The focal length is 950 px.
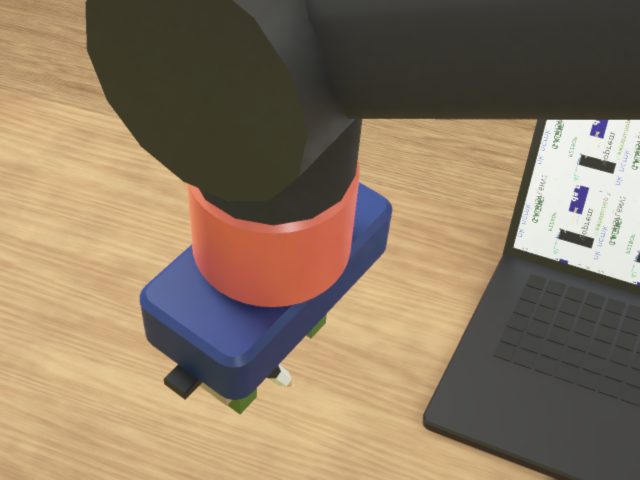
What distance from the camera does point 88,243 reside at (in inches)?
38.91

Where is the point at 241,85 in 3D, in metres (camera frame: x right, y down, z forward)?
(-0.023, -0.046, 0.283)

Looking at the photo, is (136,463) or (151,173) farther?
(151,173)

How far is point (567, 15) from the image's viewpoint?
232 millimetres

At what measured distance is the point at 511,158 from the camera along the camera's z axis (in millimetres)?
2283

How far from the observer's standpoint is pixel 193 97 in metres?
0.300

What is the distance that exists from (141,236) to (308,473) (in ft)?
1.108

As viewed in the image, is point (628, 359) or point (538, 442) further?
point (628, 359)

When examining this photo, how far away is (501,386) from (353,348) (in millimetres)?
140

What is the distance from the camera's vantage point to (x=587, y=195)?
894 mm

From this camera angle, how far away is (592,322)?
0.874m

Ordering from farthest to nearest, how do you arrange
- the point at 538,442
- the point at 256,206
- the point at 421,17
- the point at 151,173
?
1. the point at 151,173
2. the point at 538,442
3. the point at 256,206
4. the point at 421,17

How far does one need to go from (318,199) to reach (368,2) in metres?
0.106

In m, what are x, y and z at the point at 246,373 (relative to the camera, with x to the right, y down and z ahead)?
(-0.030, 0.055, 0.393)

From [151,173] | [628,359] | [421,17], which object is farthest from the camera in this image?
[151,173]

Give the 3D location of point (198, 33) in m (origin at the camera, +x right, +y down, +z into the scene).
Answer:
(-0.036, -0.061, 0.280)

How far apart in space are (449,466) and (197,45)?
0.576m

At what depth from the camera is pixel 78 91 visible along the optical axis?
8.335 ft

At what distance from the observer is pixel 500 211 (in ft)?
7.054

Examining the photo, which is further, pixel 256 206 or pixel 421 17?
pixel 256 206

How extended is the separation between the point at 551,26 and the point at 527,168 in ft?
2.268

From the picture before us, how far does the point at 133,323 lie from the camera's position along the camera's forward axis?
0.907 meters

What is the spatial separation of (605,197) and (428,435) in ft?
0.926
